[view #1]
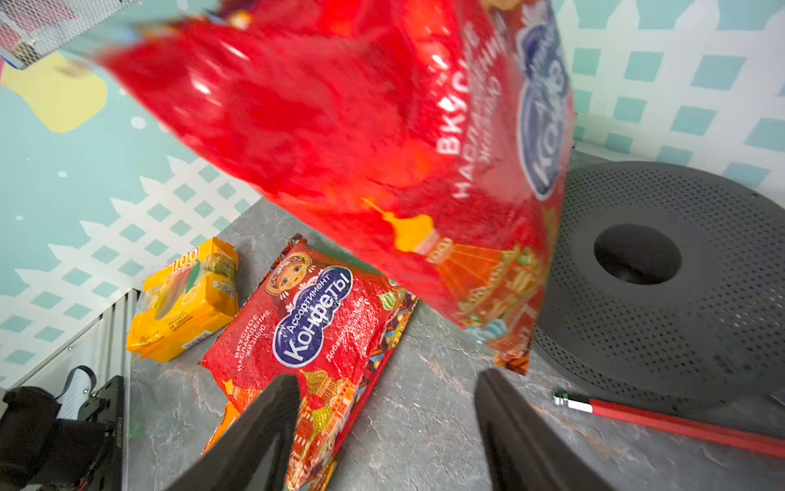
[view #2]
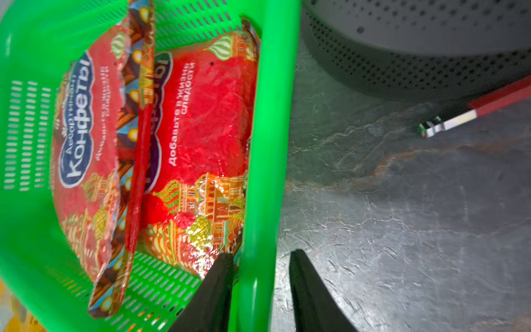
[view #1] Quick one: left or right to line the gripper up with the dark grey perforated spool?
right
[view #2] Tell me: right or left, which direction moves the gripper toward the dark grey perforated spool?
right
